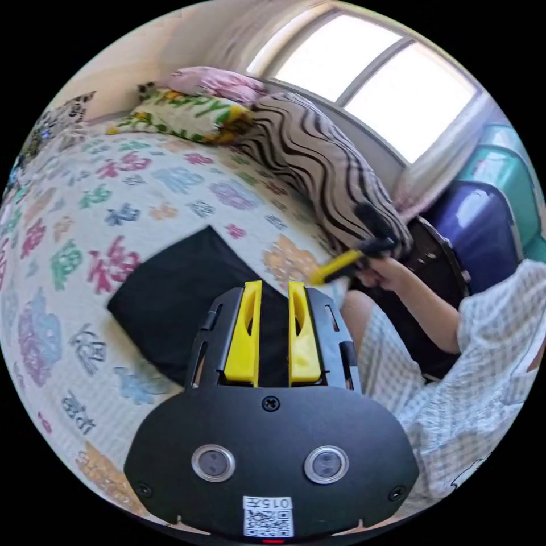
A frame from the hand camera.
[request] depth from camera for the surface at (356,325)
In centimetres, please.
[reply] approximately 42.7 cm
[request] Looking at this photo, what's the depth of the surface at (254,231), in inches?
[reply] approximately 18.8 in
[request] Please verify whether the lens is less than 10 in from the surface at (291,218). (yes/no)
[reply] no
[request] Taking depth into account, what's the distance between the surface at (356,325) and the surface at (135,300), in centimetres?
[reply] approximately 53.9 cm
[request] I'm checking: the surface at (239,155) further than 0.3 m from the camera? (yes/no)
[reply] yes
